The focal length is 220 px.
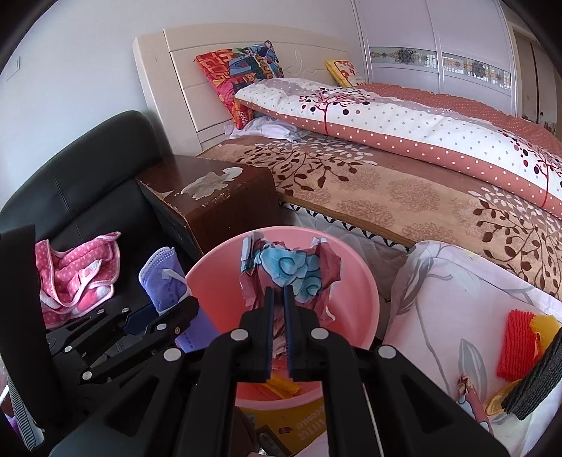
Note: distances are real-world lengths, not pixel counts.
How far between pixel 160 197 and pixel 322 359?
0.419m

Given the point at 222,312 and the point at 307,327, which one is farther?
the point at 222,312

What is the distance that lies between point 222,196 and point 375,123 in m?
0.397

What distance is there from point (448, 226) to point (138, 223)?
0.799 meters

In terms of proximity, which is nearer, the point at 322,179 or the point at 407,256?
the point at 407,256

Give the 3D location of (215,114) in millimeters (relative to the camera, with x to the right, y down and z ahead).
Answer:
(-266, -522, 773)

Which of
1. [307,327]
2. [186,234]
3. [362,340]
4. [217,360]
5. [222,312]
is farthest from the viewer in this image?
[186,234]

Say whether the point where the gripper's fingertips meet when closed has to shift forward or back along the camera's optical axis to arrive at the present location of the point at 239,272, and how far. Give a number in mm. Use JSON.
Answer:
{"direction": "forward", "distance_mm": 177}

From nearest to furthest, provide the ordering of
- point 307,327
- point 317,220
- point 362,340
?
point 307,327, point 362,340, point 317,220

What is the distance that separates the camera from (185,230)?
319 millimetres

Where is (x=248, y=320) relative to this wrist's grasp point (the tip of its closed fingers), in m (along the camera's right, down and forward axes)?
(-0.015, 0.000, -0.038)

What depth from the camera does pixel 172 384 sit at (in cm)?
5.0

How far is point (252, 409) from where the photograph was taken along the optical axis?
0.426ft

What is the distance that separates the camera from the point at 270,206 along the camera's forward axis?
0.405 m

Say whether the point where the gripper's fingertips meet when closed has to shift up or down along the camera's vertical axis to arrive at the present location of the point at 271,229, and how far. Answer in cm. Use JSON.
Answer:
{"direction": "up", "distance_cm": 5.0}

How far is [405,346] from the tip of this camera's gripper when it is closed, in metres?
0.145

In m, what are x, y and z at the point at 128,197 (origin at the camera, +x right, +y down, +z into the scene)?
(-0.487, -0.134, 0.569)

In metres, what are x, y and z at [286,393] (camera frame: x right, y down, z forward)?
(0.012, 0.258, 0.295)

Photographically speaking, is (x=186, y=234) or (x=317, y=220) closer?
(x=186, y=234)

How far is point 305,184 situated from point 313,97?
1.082 ft

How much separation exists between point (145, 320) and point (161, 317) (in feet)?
0.107

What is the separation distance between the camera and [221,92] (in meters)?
0.687

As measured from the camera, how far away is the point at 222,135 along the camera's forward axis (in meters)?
0.839

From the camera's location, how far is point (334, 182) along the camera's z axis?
405 millimetres

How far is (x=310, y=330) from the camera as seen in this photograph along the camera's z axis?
8.1cm

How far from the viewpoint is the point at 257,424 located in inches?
10.73

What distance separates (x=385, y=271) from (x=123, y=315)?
399mm
